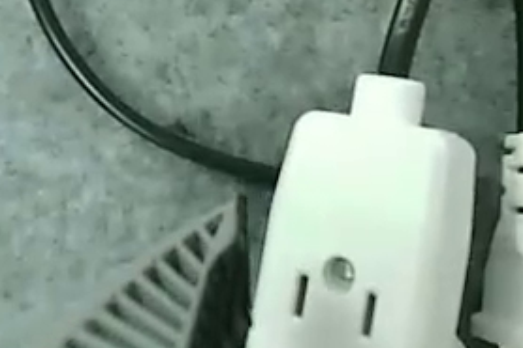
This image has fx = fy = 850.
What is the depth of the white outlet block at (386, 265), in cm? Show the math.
True span ≈ 3.0 cm
Opposite edges: (264, 249), (466, 276)
Apparent span = √((466 − 264)² + (276 − 249)²) = 204 px
Distance from the camera = focal length × true span / apparent span = 850 × 3.0 / 204 = 12.5 cm
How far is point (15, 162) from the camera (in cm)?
14.1
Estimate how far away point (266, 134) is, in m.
0.150
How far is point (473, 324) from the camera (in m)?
0.151
